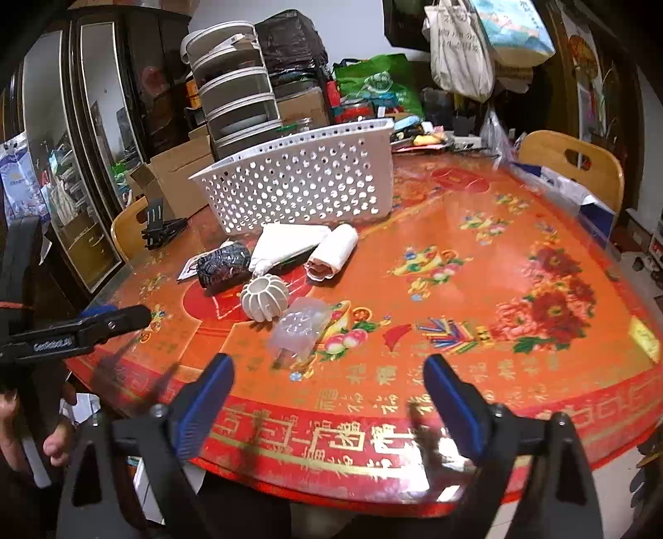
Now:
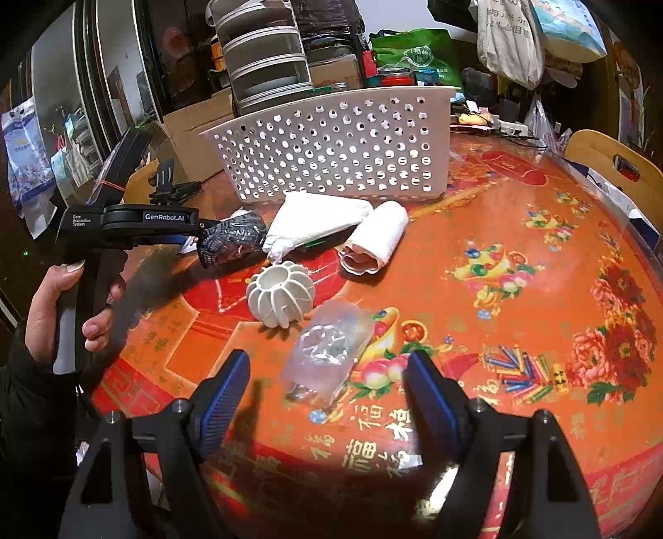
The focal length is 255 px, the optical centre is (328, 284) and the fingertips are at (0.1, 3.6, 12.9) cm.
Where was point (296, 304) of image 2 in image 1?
[276, 302]
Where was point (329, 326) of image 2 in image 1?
[298, 312]
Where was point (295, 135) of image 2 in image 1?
[267, 178]
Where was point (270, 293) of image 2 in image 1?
[257, 295]
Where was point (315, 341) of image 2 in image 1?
[290, 323]
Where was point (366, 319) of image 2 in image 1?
[326, 309]
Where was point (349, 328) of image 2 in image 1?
[313, 314]
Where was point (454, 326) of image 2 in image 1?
[392, 307]
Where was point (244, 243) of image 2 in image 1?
[234, 265]
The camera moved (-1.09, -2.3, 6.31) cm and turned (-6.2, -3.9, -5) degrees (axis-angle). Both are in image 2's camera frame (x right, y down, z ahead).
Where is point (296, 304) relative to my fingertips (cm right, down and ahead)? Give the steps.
Match in image 1: (276, 302)
Lens distortion: small
Without the rotation = (276, 302) rotated by (6.2, 3.9, 5) degrees = (294, 271)
Shift in y = 271 − 304 = -33 px
Pixels from centre = 271 − 284 = -13 px
Depth = (focal length × move down − pixels from centre × move ahead) / shift = (255 × (-2.3) − (-13) × 6.31) / (-33) = (-586.5 − (-82.03)) / (-33) = -504.47 / (-33) = 15.3 cm
Right of the camera = (x − centre x) × depth / focal length = (296 − 328) × 15.3 / 255 = -1.9 cm
Down from the camera = (y − centre y) × depth / focal length = (304 − 284) × 15.3 / 255 = 1.2 cm
From the fingertips = (right, down, depth) − fingertips = (-1.9, 1.2, 15.3) − (0.1, 3.6, 12.9) = (-2.0, -2.4, 2.4) cm
Would closing now pinch that exact spot? no
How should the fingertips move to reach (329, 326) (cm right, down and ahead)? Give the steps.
Match in image 1: (298, 312)
Lens distortion: small
Without the rotation = (298, 312) rotated by (6.2, 3.9, 5) degrees = (314, 282)
Shift in y = 282 − 326 = -44 px
Pixels from centre = 282 − 284 = -2 px
Depth = (focal length × move down − pixels from centre × move ahead) / shift = (255 × (-2.3) − (-2) × 6.31) / (-44) = (-586.5 − (-12.62)) / (-44) = -573.88 / (-44) = 13.0 cm
Right of the camera = (x − centre x) × depth / focal length = (329 − 328) × 13.0 / 255 = 0.1 cm
Down from the camera = (y − centre y) × depth / focal length = (326 − 284) × 13.0 / 255 = 2.1 cm
From the fingertips = (right, down, depth) − fingertips = (0.1, 2.1, 13.0) − (0.1, 3.6, 12.9) = (0.0, -1.5, 0.1) cm
Would closing now pinch that exact spot? maybe
